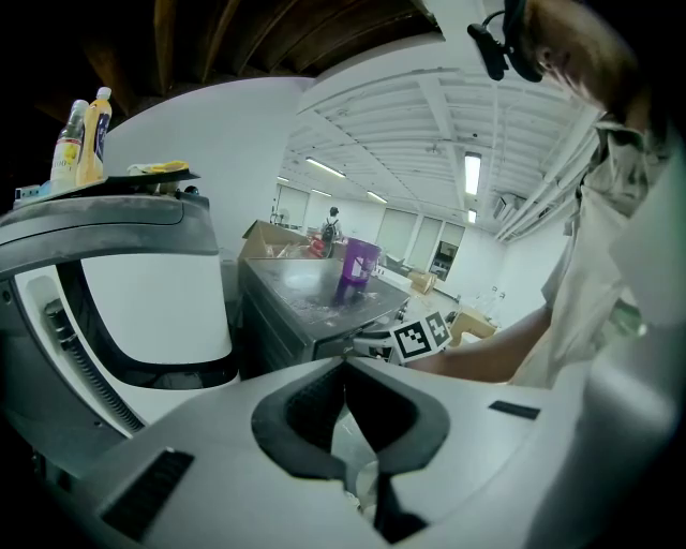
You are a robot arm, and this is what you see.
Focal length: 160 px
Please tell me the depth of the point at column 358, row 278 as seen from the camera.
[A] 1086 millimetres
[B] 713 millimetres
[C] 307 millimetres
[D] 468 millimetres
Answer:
[B] 713 millimetres
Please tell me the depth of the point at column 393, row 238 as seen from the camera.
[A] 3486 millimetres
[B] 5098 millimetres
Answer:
[B] 5098 millimetres
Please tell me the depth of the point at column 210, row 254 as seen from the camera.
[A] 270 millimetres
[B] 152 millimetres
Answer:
[A] 270 millimetres
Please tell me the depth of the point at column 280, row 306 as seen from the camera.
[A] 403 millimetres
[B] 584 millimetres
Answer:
[A] 403 millimetres
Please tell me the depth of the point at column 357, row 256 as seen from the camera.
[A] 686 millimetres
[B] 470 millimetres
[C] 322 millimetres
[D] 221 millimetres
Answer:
[A] 686 millimetres
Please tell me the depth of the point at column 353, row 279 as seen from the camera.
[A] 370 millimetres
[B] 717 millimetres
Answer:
[B] 717 millimetres
